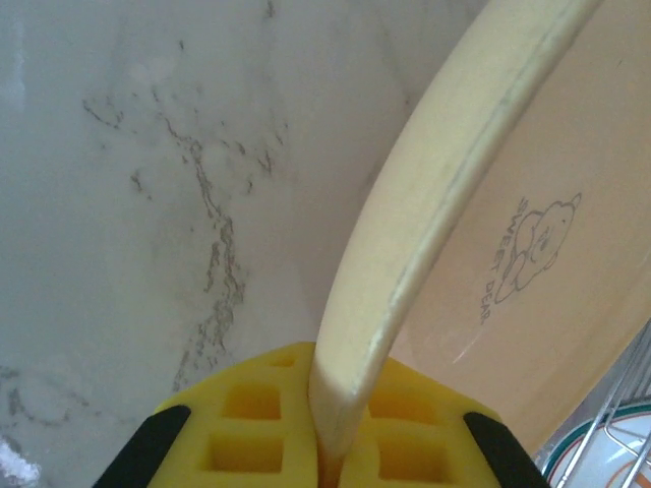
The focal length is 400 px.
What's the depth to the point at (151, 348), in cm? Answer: 9 cm.
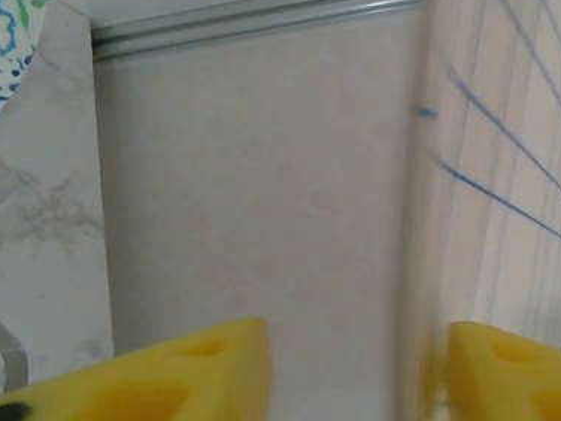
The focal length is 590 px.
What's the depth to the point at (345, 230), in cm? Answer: 63 cm.
